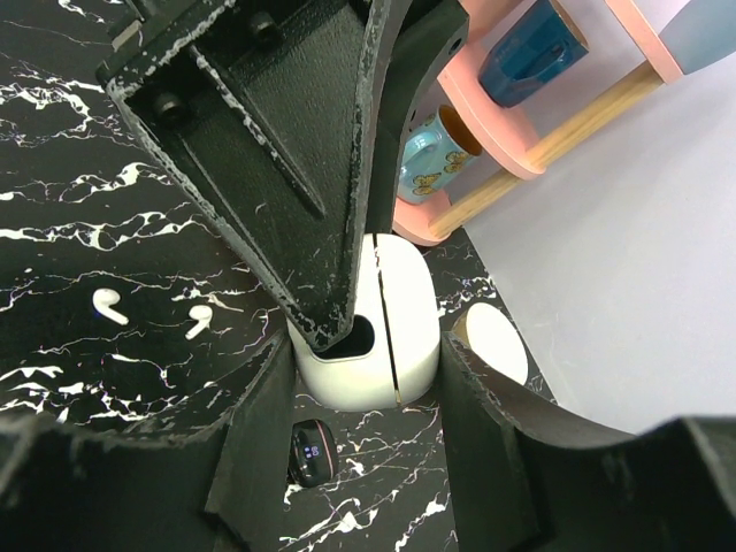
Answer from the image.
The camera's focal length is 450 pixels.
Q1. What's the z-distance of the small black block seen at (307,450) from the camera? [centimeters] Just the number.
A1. 37.2

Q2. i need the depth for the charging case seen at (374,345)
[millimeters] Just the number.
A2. 127

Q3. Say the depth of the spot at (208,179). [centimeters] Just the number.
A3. 11.7

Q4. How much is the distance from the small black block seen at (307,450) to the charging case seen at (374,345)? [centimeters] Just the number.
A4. 27.9

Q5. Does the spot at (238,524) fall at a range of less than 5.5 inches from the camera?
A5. Yes

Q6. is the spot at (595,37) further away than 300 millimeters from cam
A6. Yes

